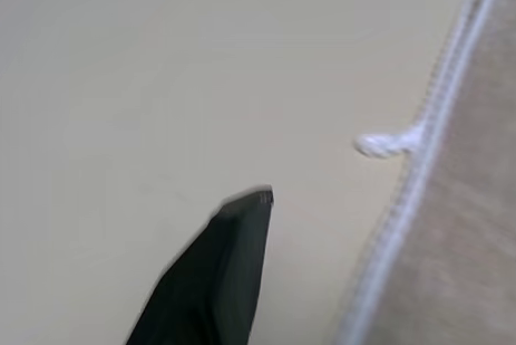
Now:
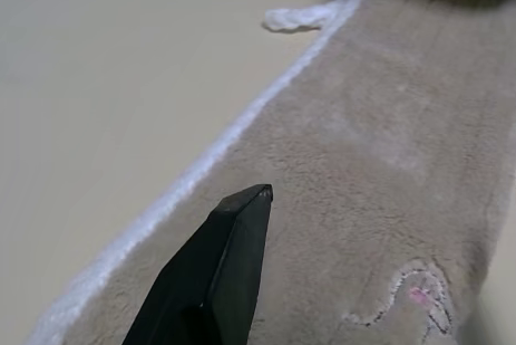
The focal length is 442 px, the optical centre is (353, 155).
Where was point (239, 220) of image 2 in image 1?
on the gripper
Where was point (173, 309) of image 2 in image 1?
on the gripper
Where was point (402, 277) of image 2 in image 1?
out of view
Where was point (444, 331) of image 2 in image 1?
out of view
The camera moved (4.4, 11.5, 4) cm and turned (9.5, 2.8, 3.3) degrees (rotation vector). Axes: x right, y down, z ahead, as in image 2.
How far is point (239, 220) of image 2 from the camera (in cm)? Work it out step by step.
In image 1: it moves with the camera, so can't triangulate
Depth ≈ 9.6 cm
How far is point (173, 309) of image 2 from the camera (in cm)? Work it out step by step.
In image 1: it moves with the camera, so can't triangulate
Depth ≈ 7.1 cm
